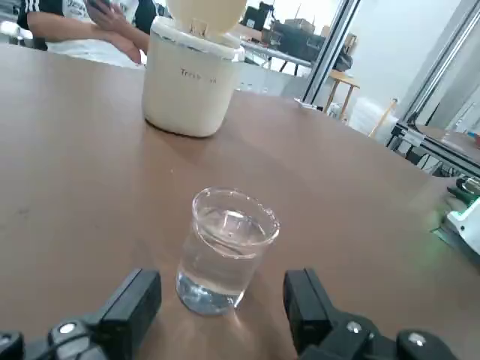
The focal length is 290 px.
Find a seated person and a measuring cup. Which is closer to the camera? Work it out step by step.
Seated person: pixel (91, 22), depth ≈ 107.2 cm
Measuring cup: pixel (226, 251), depth ≈ 17.1 cm
Comparison: 17.1 < 107.2
Closer to the camera: measuring cup
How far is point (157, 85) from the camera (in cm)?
39.1
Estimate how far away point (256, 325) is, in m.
0.21
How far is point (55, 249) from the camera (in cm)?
20.6
